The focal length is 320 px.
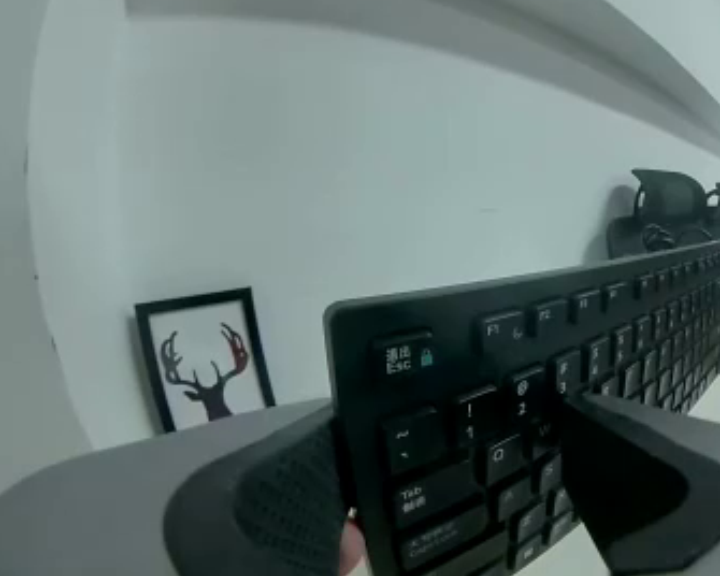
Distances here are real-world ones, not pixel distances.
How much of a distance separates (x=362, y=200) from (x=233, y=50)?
11.24 inches

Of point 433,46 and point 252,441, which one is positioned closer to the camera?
point 252,441

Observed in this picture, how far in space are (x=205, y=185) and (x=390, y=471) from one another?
43.4 centimetres

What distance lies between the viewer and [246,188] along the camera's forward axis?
44.0 cm

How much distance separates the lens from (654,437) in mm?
56

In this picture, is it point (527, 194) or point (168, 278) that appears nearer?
point (168, 278)

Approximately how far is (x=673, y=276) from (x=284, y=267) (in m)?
0.451

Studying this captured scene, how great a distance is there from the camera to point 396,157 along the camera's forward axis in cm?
49.3

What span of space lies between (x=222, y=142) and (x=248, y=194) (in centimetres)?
7.7

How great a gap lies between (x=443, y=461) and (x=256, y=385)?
1.362ft

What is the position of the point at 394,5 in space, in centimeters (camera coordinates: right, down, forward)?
(2.6, -46.3, 42.2)

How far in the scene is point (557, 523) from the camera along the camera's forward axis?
0.107 metres

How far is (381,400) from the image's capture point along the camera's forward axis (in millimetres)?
91

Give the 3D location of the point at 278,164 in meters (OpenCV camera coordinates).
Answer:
(-0.119, -0.167, 0.445)

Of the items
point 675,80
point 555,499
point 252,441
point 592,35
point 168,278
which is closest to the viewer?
point 252,441

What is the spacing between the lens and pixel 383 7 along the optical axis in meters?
0.420

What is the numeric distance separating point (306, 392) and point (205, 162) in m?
0.361

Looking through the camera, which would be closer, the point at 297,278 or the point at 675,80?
the point at 297,278

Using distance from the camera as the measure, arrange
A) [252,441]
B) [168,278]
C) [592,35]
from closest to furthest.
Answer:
[252,441] → [168,278] → [592,35]

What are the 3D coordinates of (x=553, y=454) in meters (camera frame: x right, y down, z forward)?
(0.067, 0.065, 0.102)

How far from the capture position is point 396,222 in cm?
51.8

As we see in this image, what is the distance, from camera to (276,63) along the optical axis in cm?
40.7

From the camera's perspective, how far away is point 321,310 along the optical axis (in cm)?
50.9
